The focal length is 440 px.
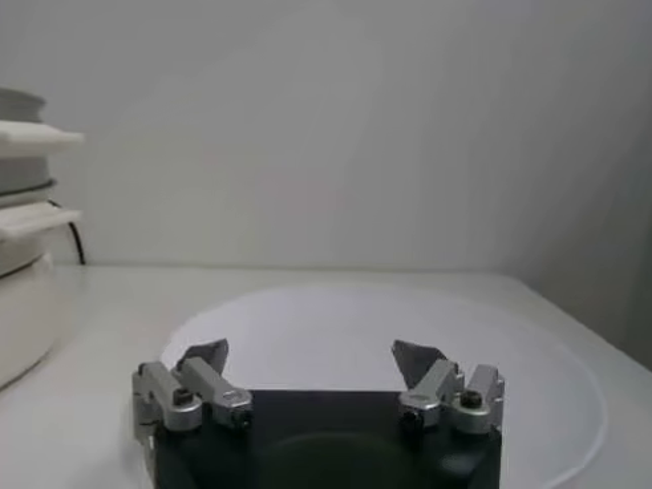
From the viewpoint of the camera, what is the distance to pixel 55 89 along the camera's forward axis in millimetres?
576

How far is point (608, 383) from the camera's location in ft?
1.205

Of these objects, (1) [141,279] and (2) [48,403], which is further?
(1) [141,279]

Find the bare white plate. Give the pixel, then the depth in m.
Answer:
[395,326], 0.445 m

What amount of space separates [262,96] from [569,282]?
50.9 cm

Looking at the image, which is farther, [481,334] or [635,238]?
[635,238]

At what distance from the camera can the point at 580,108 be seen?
591mm

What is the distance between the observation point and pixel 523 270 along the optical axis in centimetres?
64.7

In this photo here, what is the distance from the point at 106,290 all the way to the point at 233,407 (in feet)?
1.511

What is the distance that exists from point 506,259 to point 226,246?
404 millimetres

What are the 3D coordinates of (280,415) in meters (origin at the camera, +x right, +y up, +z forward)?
(-0.016, -0.059, 0.149)

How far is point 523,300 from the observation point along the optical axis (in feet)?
1.795

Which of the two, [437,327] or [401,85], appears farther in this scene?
[401,85]

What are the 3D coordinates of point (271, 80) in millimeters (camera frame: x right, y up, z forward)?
(-74, 219, 577)

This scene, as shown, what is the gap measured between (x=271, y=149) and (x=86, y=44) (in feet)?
0.944

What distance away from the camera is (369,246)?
63.4 cm

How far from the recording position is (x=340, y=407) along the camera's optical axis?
155mm

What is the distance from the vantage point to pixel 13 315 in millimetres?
305
